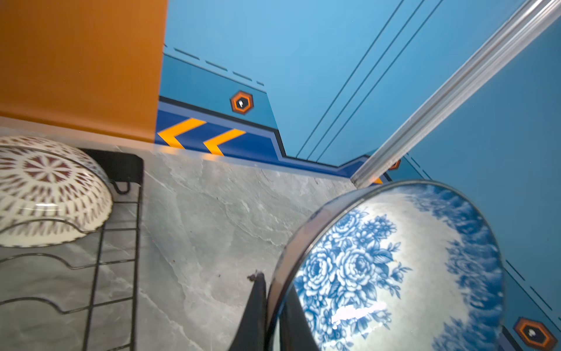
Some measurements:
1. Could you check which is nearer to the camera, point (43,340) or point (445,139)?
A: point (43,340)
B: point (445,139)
A
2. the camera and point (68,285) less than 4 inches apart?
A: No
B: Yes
A
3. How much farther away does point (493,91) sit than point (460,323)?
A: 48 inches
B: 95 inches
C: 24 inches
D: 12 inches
D
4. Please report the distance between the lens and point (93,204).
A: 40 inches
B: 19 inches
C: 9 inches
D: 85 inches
C
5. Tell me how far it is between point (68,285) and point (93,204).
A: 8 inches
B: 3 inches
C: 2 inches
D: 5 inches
B
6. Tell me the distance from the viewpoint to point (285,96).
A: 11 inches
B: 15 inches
B
